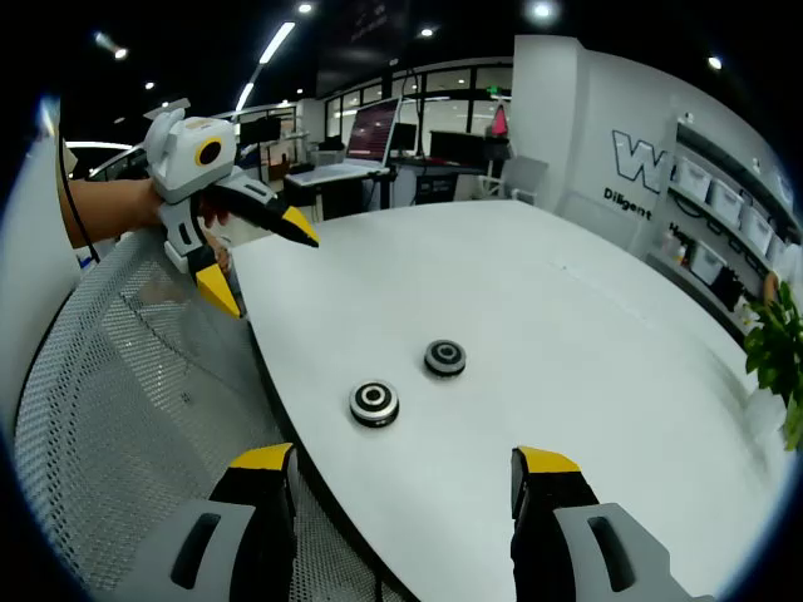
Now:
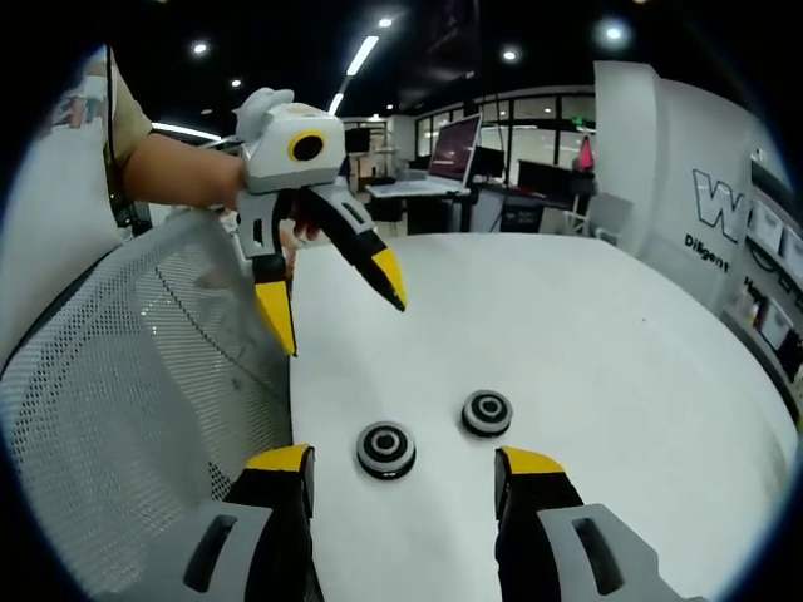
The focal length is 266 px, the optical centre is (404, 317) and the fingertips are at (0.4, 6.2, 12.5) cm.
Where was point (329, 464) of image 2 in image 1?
[328, 426]
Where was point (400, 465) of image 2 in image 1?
[389, 412]
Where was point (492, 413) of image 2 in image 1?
[449, 356]
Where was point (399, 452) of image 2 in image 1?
[386, 401]
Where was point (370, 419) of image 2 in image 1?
[353, 379]
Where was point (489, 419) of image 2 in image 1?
[448, 361]
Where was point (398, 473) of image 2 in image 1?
[388, 420]
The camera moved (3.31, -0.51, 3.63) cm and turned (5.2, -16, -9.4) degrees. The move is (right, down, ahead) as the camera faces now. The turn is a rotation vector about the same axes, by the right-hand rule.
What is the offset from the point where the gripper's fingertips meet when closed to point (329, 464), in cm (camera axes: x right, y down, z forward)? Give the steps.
In image 1: (328, 426)
Lens distortion: significant, but it mostly cancels in the depth
With the camera's turn undone = (328, 426) rotated by (-5.2, 16, 9.4) degrees = (384, 441)
Disparity in x = 384 − 329 = 55 px
Pixels from centre = 384 − 404 = -20 px
Depth = (focal length × move right − pixels from centre × move ahead) / disparity = (266 × 3.31 − (-20) × 3.63) / 55 = (880.46 − (-72.6)) / 55 = 953.06 / 55 = 17.3 cm
Right of the camera ≈ -5.7 cm
Down from the camera ≈ 11.1 cm
From the fingertips = (right, down, depth) − fingertips = (-5.7, 11.1, 17.3) − (0.4, 6.2, 12.5) = (-6.1, 4.9, 4.8) cm
Is that point where the fingertips would close? no
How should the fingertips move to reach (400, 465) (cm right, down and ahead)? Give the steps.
In image 1: (389, 412)
Lens distortion: significant, but it mostly cancels in the depth
With the camera's turn undone = (389, 412) rotated by (-5.2, 16, 9.4) degrees = (446, 444)
Disparity in x = 446 − 400 = 46 px
Pixels from centre = 446 − 404 = 42 px
Depth = (focal length × move right − pixels from centre × move ahead) / disparity = (266 × 3.31 − 42 × 3.63) / 46 = (880.46 − 152.46) / 46 = 728 / 46 = 15.8 cm
Right of the camera ≈ -0.3 cm
Down from the camera ≈ 9.9 cm
From the fingertips = (right, down, depth) − fingertips = (-0.3, 9.9, 15.8) − (0.4, 6.2, 12.5) = (-0.7, 3.7, 3.3) cm
Is that point where the fingertips would close? no
